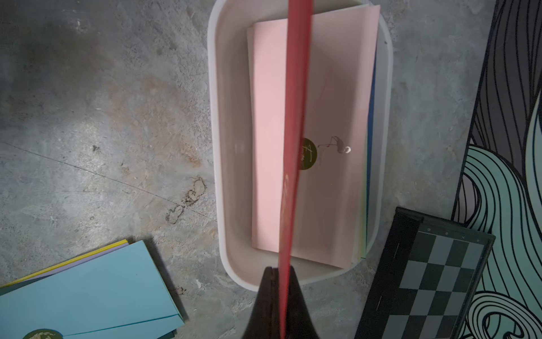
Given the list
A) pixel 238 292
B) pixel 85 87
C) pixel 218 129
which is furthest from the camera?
pixel 238 292

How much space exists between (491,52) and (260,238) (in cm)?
43.4

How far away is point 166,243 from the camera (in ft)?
0.70

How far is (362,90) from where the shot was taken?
0.524ft

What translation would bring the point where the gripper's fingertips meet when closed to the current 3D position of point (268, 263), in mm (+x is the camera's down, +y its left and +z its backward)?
(47, 9, -112)

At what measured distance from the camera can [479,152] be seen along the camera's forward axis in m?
0.32

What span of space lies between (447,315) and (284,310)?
413 millimetres

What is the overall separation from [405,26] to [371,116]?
0.544 ft

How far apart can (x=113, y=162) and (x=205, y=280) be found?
16.1 cm

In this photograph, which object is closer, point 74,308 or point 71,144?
point 71,144

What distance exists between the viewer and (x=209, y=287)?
23.8 cm

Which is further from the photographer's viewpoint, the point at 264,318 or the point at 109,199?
the point at 109,199

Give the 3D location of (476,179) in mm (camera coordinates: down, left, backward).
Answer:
(19, -341, -323)

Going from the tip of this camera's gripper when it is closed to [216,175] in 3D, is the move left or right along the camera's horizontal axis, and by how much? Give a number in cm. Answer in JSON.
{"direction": "left", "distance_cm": 4.8}

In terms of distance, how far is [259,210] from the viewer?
8.32 inches

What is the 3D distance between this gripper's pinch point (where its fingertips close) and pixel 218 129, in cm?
10.1

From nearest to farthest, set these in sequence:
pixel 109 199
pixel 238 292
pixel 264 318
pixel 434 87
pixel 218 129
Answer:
1. pixel 264 318
2. pixel 218 129
3. pixel 109 199
4. pixel 238 292
5. pixel 434 87

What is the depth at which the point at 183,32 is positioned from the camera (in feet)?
0.59

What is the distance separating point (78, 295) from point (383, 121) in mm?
350

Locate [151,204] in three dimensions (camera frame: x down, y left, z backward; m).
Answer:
(0.036, 0.133, -0.202)

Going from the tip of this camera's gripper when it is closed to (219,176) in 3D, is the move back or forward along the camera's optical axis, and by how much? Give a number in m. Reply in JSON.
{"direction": "forward", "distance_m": 0.055}

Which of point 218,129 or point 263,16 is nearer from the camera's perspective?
point 218,129

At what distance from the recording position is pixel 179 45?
0.598 feet

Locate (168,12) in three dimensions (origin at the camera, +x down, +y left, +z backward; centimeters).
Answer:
(-13.3, 10.0, -17.5)

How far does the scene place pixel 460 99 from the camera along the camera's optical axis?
11.78 inches

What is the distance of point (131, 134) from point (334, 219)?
0.21 metres

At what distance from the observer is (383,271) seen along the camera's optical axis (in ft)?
0.96
